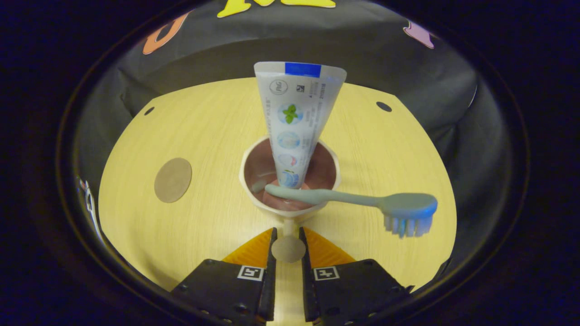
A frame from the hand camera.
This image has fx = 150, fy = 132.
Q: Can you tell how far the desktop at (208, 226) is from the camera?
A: About 17.3 cm.
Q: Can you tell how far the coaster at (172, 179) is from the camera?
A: About 20.4 cm.
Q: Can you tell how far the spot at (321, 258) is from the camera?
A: About 8.5 cm.
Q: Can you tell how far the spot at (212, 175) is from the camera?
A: About 21.5 cm.
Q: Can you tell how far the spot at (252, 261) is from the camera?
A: About 7.9 cm.
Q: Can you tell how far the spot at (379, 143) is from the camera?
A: About 26.3 cm.
